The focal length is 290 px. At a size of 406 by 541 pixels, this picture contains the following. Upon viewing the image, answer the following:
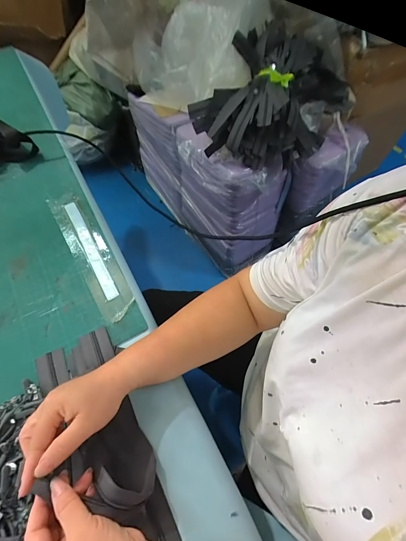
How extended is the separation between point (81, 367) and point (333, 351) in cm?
31.7

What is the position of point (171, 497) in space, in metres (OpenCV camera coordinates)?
(-0.037, 0.260, 0.327)

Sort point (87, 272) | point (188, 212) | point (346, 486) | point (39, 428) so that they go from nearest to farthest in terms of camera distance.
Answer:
point (346, 486) < point (39, 428) < point (87, 272) < point (188, 212)

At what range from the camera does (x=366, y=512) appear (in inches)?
8.18

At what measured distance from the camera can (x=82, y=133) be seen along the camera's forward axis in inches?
54.34

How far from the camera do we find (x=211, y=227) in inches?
44.30

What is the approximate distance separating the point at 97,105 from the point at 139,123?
0.945 feet

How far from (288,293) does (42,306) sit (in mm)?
361

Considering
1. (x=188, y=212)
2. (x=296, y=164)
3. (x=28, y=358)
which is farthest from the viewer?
(x=188, y=212)

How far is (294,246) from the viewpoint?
333mm

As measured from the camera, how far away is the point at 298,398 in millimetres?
283

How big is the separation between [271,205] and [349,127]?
1.213 feet

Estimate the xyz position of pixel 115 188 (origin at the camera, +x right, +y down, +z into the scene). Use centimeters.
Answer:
(-42.4, -39.7, 137.8)

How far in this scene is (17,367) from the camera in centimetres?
39.4

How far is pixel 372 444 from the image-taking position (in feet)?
0.728

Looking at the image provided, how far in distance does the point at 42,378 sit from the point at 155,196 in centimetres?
123.5

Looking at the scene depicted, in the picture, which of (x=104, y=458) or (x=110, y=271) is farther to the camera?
(x=110, y=271)

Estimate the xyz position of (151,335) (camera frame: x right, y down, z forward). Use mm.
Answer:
(-66, 84, 366)

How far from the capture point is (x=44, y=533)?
0.840 feet

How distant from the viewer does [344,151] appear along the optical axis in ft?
3.198

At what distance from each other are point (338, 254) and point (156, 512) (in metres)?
0.343

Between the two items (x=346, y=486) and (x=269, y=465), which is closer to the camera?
(x=346, y=486)

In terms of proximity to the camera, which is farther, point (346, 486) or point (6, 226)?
point (6, 226)
